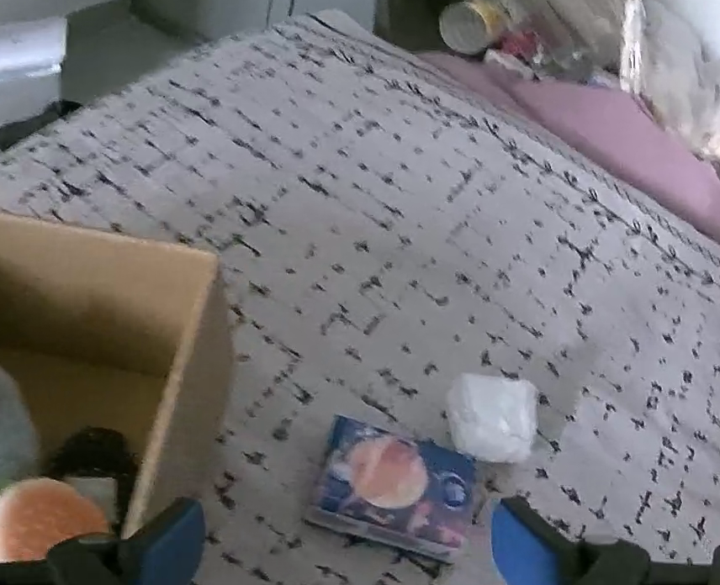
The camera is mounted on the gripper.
What is the Euclidean distance between the spot at (34, 122) and the spot at (666, 1) (metres)? Tell me briefly. Answer: Just about 1.054m.
Let me know the depth of the spot at (34, 122). Measure in metres. Tell me briefly. Answer: 0.990m from the camera.
Quick one: the spot at (704, 364) or the spot at (666, 1), which is farther out from the camera? Tell me briefly. Answer: Probably the spot at (666, 1).
